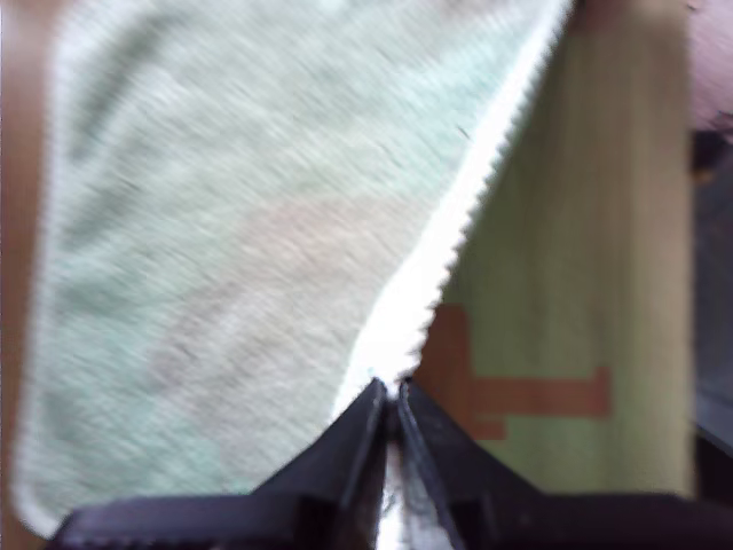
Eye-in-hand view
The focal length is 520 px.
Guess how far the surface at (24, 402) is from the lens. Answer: 257 mm.
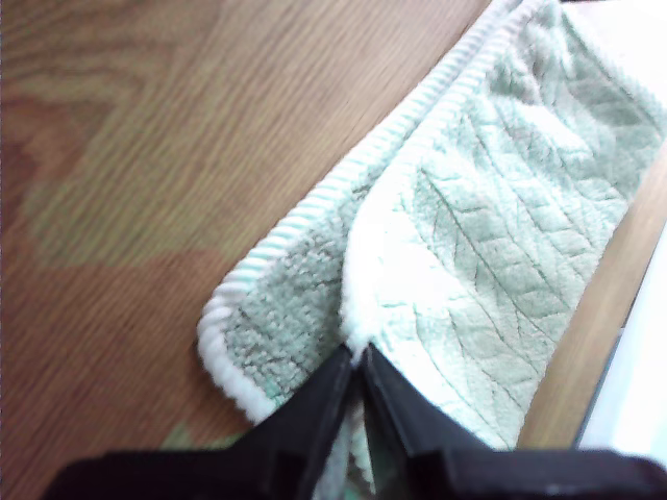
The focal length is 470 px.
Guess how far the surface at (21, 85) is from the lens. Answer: 151 mm.
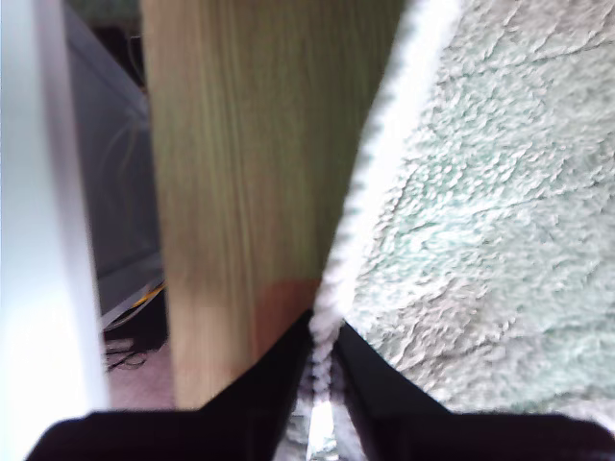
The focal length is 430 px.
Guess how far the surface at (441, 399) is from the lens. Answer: 138 mm.
